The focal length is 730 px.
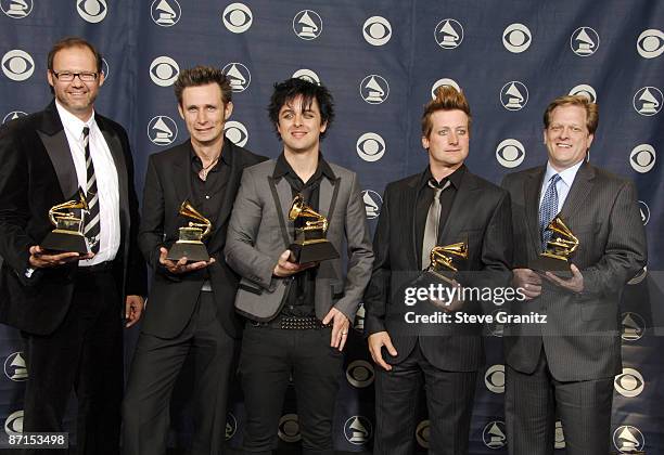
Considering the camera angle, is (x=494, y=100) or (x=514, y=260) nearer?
(x=514, y=260)

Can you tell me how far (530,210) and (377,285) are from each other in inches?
26.9

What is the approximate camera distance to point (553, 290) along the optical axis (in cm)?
286

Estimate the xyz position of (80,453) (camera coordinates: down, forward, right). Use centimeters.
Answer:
(101, 326, -112)

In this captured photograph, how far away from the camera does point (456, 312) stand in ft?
9.41

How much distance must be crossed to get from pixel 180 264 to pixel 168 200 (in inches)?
13.8

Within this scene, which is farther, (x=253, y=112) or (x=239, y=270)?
(x=253, y=112)

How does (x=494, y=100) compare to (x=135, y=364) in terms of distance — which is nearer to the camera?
(x=135, y=364)

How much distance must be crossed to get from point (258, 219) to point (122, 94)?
142cm

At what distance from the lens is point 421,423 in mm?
3953

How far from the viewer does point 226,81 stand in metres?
3.06

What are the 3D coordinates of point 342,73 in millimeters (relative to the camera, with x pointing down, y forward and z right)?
(-830, 3918, 55)

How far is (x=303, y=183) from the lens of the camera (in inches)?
116

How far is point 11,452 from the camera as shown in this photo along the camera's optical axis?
3062 mm

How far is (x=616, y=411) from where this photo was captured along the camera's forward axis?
154 inches

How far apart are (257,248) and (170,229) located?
0.38m

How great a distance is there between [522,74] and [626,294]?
4.22 feet

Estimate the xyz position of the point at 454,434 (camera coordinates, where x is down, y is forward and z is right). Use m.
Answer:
(0.81, 2.85, 0.48)

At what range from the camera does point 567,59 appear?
3.93m

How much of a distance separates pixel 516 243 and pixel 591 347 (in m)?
0.49

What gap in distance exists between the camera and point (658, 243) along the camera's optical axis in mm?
3924
